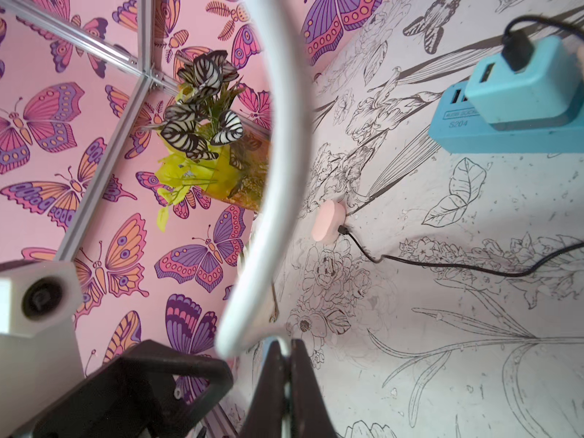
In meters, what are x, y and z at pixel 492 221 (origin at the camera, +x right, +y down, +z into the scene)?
(0.154, 0.002, 0.194)

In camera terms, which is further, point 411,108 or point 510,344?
point 411,108

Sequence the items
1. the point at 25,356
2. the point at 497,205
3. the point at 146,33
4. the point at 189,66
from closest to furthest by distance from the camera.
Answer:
the point at 25,356, the point at 497,205, the point at 189,66, the point at 146,33

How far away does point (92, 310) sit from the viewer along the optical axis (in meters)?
0.553

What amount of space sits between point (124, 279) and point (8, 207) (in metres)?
0.266

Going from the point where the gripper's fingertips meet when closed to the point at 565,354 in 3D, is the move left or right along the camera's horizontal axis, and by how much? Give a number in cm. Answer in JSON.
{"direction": "right", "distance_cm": 15.7}

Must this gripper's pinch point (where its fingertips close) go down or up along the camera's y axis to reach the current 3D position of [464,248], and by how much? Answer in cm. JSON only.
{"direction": "up", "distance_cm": 2.7}

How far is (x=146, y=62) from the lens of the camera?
648mm

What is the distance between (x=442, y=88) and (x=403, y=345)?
25.1 centimetres

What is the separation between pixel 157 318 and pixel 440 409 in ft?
2.062

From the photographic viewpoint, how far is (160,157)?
0.687 meters

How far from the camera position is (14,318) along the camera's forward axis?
4.59 inches

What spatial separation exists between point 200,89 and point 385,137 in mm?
259

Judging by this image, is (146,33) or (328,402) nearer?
(328,402)

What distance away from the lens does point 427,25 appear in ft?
1.043

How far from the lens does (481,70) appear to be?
0.508ft

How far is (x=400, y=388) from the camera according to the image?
0.216m

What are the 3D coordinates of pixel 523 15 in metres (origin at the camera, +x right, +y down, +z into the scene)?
(0.200, -0.164, 0.215)

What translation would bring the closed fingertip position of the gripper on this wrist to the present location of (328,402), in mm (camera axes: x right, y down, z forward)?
(42, 142, 184)

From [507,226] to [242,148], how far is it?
40.9 centimetres

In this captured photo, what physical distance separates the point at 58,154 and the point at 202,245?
0.388m

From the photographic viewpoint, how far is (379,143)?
0.331 meters

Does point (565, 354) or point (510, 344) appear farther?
point (510, 344)

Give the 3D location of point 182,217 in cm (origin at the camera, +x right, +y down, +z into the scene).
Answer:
(-31.1, -0.5, 68.9)

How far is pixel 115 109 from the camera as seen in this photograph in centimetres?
64.5

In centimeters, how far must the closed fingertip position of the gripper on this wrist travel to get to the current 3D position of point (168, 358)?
10.1

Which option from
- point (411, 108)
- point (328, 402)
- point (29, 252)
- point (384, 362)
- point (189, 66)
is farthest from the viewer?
point (29, 252)
